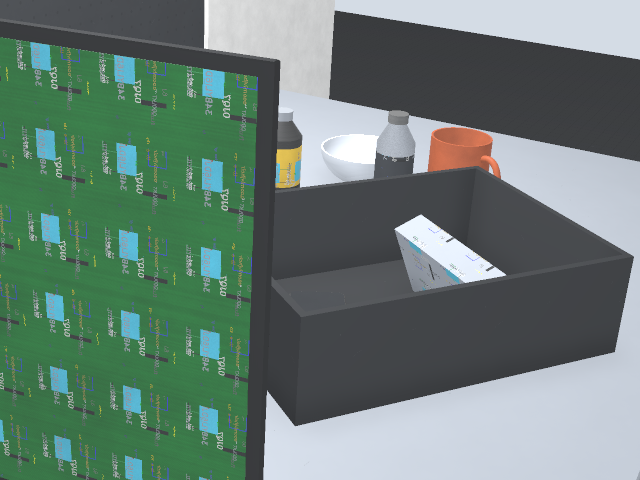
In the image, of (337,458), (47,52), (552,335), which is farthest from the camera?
(552,335)

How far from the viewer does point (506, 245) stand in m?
1.291

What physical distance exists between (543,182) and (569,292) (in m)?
0.600

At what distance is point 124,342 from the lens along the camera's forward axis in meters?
0.625

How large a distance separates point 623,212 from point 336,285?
21.24 inches

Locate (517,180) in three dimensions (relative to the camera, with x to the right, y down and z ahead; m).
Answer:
(0.322, -0.097, 1.647)

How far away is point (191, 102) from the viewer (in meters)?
0.546

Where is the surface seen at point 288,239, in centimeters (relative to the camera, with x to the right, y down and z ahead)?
(-3.9, -0.1, 124.1)

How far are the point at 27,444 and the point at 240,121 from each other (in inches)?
11.67

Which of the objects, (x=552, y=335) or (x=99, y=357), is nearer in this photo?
(x=99, y=357)

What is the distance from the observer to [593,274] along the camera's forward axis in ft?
3.539

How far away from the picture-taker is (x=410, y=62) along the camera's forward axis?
503.2 cm

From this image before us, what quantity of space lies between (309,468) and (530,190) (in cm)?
82.4

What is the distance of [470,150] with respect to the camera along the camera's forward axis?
1.448 m

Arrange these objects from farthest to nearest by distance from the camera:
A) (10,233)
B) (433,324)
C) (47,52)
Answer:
(433,324) → (10,233) → (47,52)

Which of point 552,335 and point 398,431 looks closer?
point 398,431

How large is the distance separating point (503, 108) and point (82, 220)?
3.925 meters

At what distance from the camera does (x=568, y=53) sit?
213.16 inches

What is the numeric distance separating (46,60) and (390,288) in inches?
29.28

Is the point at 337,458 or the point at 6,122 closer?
the point at 6,122

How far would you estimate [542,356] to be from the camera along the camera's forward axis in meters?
1.094

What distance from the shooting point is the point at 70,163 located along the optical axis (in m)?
0.589

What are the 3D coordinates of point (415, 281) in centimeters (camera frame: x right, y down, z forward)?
(11.6, 5.0, 122.6)
